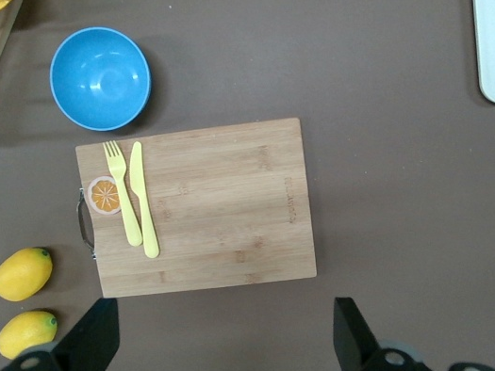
The 3D distance between the cutting board at pixel (x=226, y=186) and the lemon at pixel (x=22, y=276) comes to three hundred nineteen millimetres.
The physical width of the blue bowl comes out to one hundred thirty-one millimetres.
The camera is separated from the cutting board at pixel (x=226, y=186) by five hundred twenty-eight millimetres.
In camera coordinates, the lemon at pixel (x=22, y=276) has a depth of five hundred seventeen millimetres.
